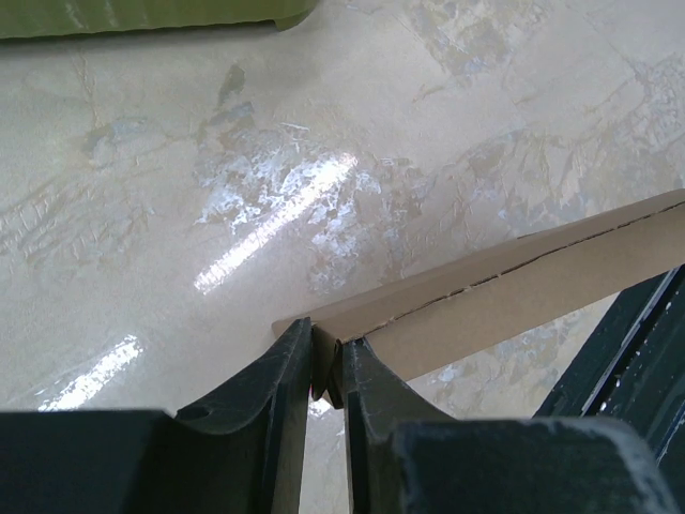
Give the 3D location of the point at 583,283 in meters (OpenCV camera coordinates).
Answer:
(0.095, 0.009, 0.167)

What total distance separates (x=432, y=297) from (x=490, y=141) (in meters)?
0.236

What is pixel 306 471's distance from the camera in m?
0.265

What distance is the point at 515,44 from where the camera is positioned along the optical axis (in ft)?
1.196

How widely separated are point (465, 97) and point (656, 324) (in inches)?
10.02

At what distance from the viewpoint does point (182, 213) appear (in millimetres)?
269

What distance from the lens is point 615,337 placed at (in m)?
0.346

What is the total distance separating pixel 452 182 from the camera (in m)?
0.325

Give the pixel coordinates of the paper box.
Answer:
(514, 290)

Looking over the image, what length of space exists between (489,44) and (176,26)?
253mm

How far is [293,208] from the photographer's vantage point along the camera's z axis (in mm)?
289

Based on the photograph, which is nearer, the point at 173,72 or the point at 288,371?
the point at 288,371

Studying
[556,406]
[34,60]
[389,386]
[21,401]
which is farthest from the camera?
[556,406]

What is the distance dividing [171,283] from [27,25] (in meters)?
0.163

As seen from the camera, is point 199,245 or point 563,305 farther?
point 199,245

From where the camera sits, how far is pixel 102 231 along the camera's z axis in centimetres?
25.4

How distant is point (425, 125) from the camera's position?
327mm

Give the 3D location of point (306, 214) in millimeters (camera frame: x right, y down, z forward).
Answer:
(-30, -32, 290)
